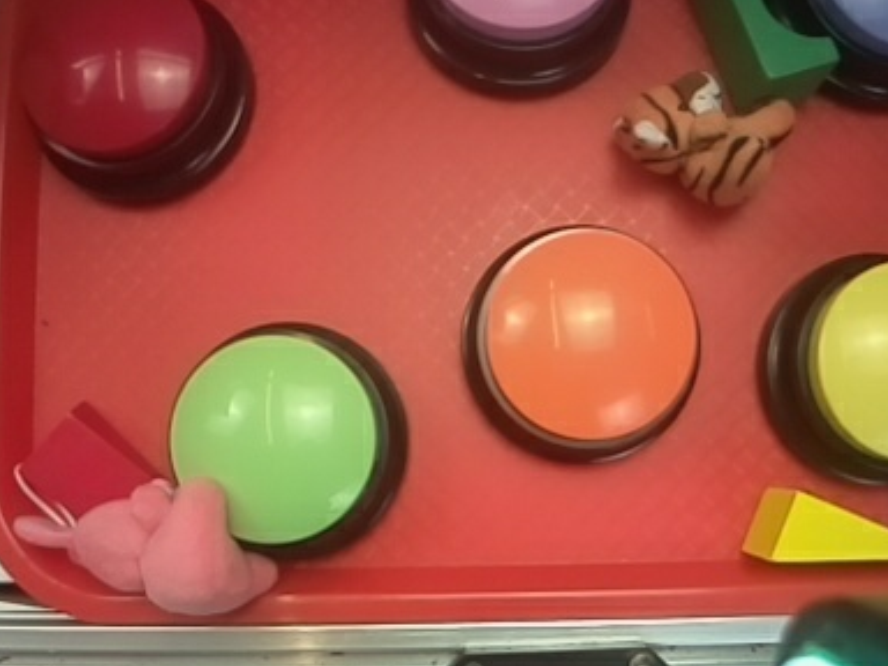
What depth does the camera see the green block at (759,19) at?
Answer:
It's about 26.8 cm away.
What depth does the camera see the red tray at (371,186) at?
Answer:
It's about 29.6 cm away.
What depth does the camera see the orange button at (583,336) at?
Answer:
It's about 26.8 cm away.
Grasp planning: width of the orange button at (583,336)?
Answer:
Approximately 8.2 cm.
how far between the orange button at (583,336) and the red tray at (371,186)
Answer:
Roughly 10.5 cm.
